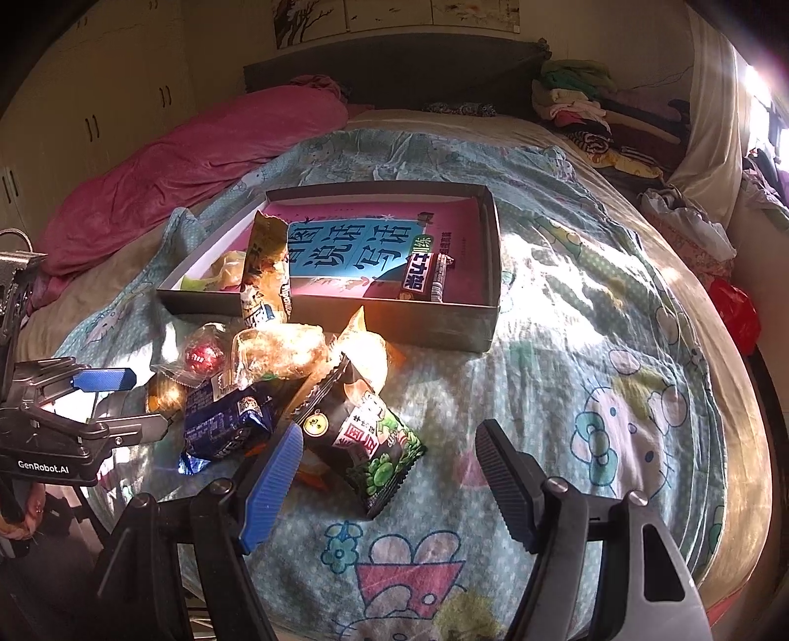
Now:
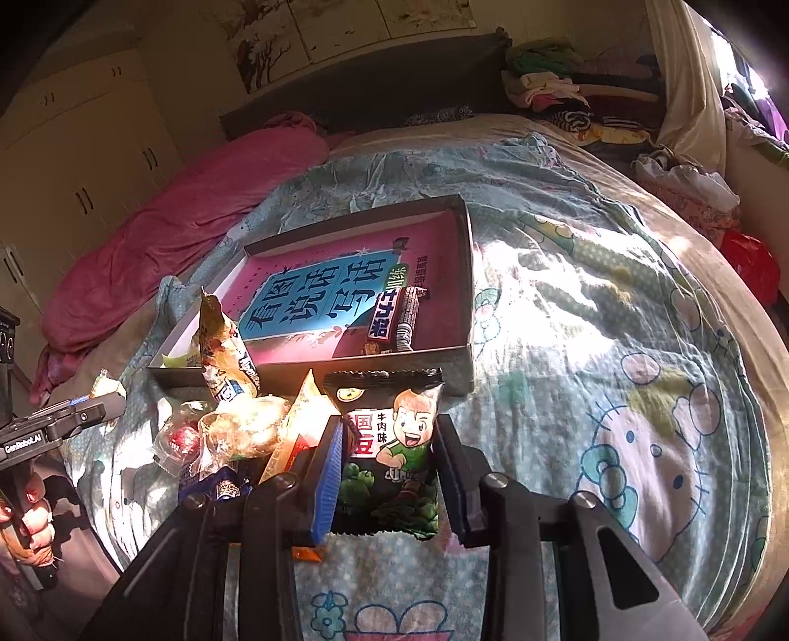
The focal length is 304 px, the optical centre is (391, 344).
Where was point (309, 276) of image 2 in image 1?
[334, 230]
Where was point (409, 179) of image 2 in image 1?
[431, 162]
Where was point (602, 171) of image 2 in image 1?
[612, 196]
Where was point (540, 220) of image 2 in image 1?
[554, 224]
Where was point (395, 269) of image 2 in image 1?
[420, 238]
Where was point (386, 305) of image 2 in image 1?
[419, 265]
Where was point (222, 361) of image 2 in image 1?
[266, 283]
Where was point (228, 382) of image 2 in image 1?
[263, 306]
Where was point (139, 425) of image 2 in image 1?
[136, 347]
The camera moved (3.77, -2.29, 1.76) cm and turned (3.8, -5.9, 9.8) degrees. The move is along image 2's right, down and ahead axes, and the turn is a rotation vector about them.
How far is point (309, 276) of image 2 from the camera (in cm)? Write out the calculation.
In image 1: (334, 230)
Lens distortion: too large to triangulate
Estimated depth ≈ 30.6 cm
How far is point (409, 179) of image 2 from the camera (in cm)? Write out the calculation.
In image 1: (431, 162)
Lens distortion: too large to triangulate
Estimated depth ≈ 50.0 cm
